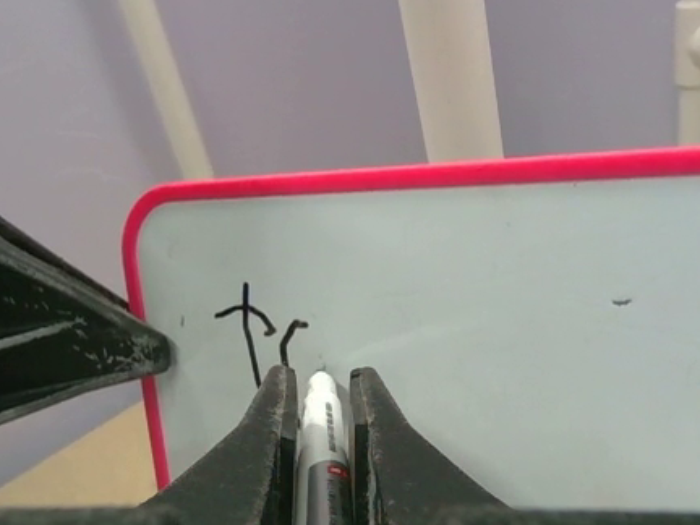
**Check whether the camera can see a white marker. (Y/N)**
Y

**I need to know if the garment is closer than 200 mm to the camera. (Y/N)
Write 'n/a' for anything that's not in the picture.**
n/a

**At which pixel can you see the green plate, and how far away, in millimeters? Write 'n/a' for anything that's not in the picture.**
n/a

